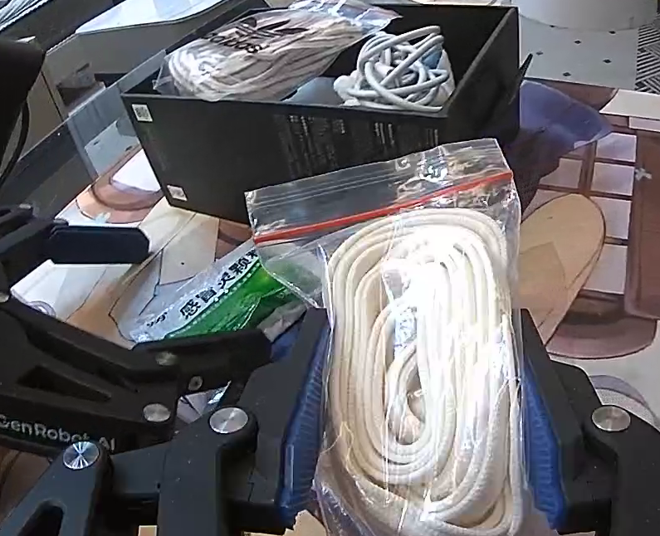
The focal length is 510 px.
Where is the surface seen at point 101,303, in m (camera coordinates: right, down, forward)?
(-0.118, 0.021, 0.245)

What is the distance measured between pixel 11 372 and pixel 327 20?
21.6cm

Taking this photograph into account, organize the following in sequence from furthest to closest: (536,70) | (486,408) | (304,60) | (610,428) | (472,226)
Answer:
(536,70)
(304,60)
(472,226)
(486,408)
(610,428)

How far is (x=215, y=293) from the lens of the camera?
22.9cm

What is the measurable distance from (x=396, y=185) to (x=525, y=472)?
3.52 inches

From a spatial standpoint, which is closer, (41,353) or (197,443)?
(197,443)

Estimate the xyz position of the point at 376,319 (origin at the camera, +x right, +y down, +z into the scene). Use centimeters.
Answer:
(1.1, 1.2, 11.8)

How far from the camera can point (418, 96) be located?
0.172 metres

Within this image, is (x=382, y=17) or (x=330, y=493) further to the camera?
(x=382, y=17)

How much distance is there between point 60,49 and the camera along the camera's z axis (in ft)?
5.331

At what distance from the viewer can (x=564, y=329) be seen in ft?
0.582

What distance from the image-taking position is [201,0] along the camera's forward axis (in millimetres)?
1050

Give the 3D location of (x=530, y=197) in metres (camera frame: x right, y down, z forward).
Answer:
(0.096, -0.033, 0.231)

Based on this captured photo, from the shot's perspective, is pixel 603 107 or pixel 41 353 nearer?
pixel 41 353

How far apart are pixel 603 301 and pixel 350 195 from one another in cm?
11.1

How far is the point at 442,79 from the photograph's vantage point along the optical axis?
174 mm

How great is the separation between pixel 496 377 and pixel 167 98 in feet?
0.645

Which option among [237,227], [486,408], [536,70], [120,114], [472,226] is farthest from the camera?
[120,114]

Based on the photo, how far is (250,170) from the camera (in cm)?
23.0

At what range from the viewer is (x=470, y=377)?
0.322 ft

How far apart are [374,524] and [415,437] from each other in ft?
0.067

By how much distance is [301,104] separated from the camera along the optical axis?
186 millimetres

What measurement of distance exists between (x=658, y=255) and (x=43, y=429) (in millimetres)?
231
